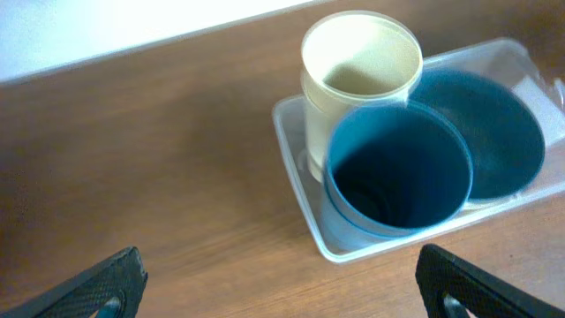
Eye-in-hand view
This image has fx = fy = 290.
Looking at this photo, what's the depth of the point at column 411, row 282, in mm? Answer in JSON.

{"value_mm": 335}

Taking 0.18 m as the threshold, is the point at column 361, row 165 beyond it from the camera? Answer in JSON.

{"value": true}

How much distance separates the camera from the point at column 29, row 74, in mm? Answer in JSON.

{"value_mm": 519}

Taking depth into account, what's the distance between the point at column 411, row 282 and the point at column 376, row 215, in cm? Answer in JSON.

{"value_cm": 8.8}

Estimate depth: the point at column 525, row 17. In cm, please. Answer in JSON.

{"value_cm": 50.4}

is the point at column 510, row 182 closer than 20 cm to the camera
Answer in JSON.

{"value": false}

